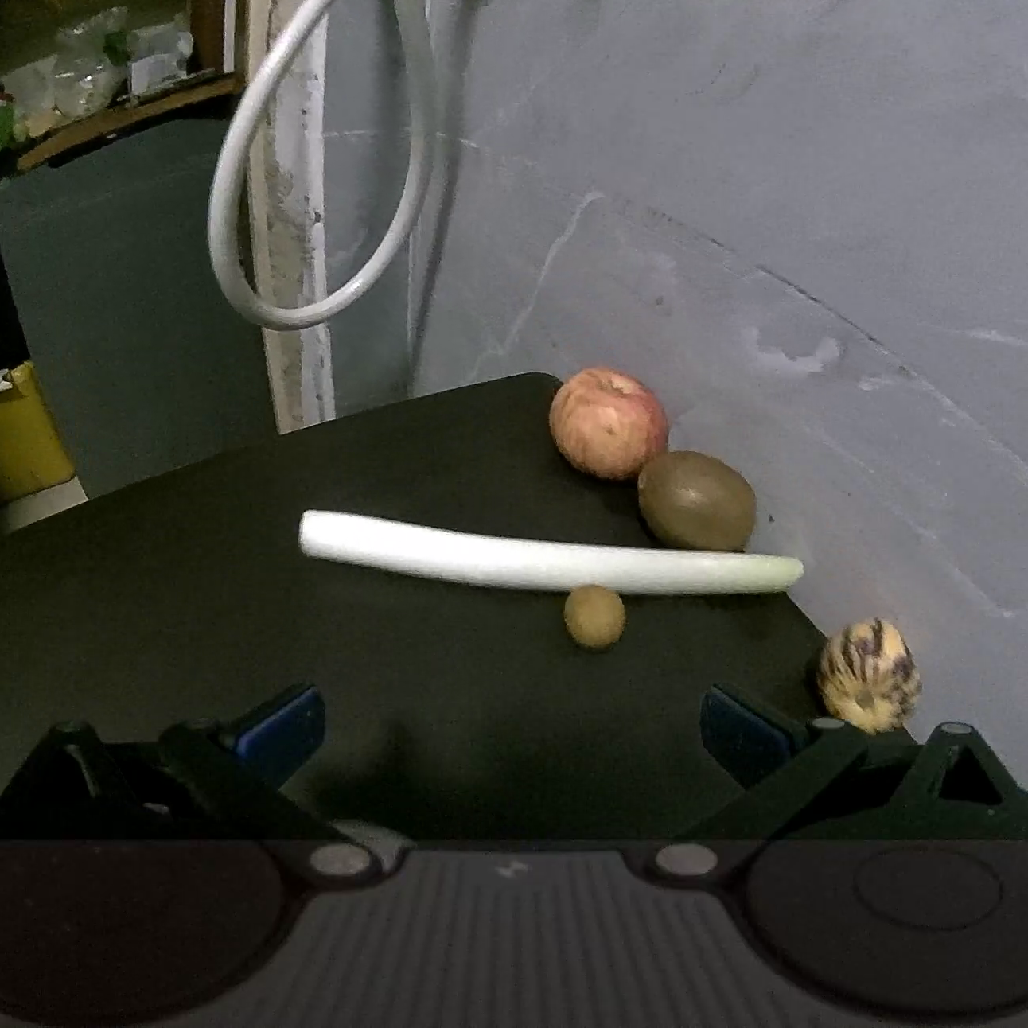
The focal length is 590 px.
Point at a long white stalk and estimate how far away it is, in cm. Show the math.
Location: (548, 561)
Endpoints: (546, 591), (551, 541)
Span in pixels = √((551 - 546)² + (591 - 541)²) = 50 px
True span ≈ 2.3 cm
Depth = focal length · true span / span in pixels = 590 · 2.3 / 50 = 27.1 cm
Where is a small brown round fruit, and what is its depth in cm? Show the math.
Location: (593, 617)
Endpoints: (594, 586), (594, 650)
Span in pixels = 650 - 586 = 64 px
True span ≈ 2.8 cm
Depth = focal length · true span / span in pixels = 590 · 2.8 / 64 = 25.8 cm
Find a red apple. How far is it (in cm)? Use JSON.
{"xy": [608, 424], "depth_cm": 30.6}
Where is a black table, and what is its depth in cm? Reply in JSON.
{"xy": [150, 599], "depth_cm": 24.3}
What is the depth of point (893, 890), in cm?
4.5
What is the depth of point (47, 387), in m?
0.712
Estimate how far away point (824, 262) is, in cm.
21.5
